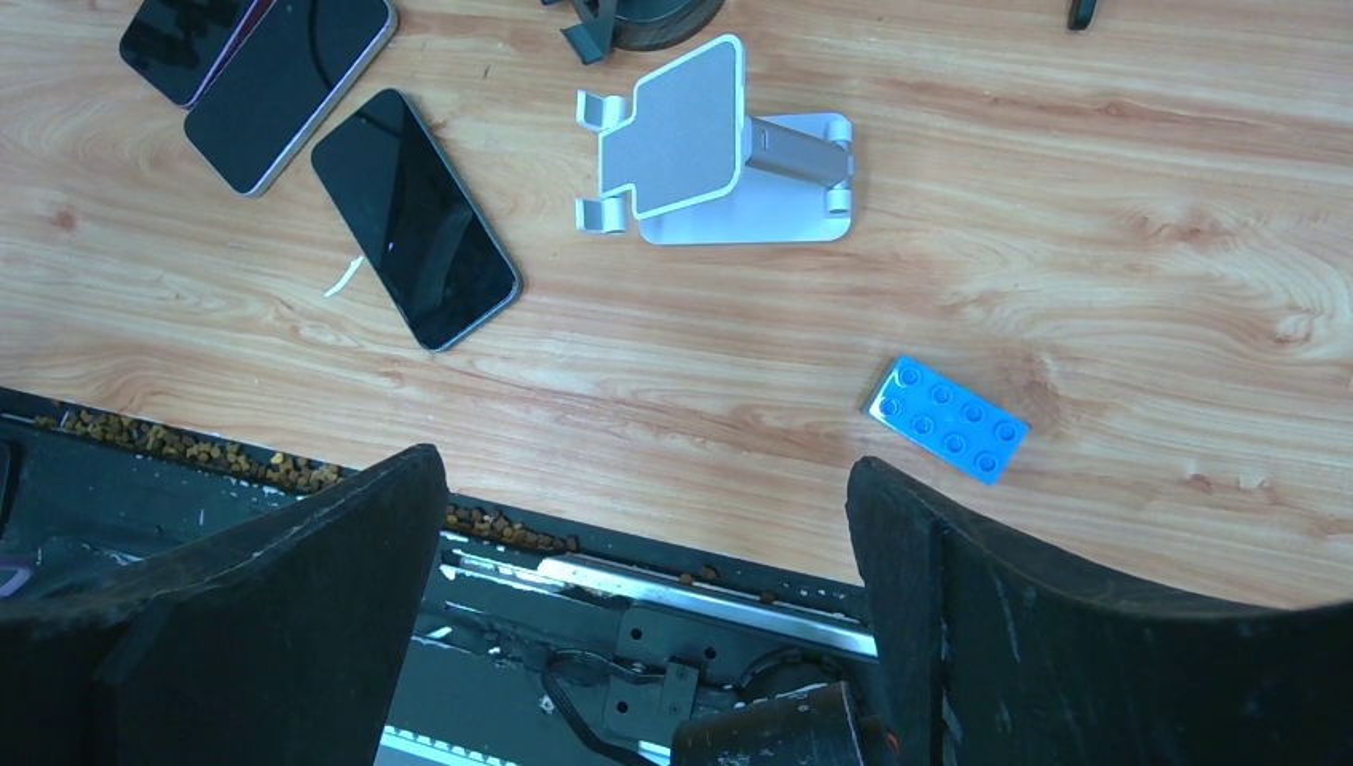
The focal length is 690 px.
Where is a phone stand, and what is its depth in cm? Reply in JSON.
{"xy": [734, 179], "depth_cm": 26.6}
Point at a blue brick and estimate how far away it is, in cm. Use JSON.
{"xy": [927, 407], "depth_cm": 31.2}
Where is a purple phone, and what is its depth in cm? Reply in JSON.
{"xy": [185, 35], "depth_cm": 41.9}
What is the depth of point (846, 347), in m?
0.353
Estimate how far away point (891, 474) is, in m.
0.124
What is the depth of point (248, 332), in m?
0.416
